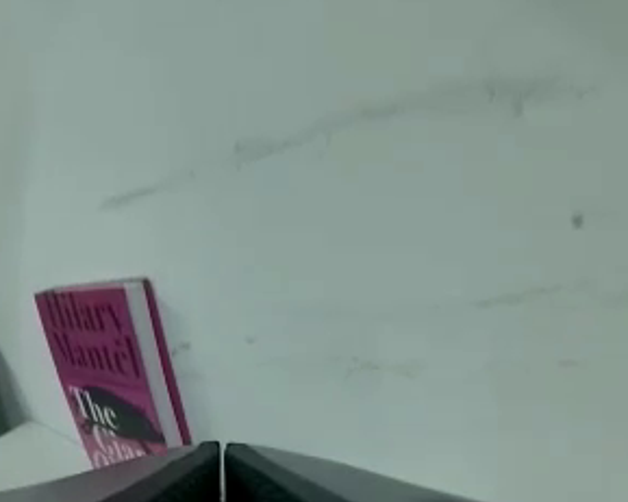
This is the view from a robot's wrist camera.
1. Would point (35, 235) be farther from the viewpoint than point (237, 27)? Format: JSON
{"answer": true}
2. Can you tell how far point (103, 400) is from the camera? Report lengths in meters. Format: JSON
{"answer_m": 0.254}
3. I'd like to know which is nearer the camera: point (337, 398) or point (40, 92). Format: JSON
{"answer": "point (337, 398)"}
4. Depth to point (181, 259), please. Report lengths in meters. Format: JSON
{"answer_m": 0.230}
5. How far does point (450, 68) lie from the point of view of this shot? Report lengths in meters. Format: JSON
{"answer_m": 0.163}
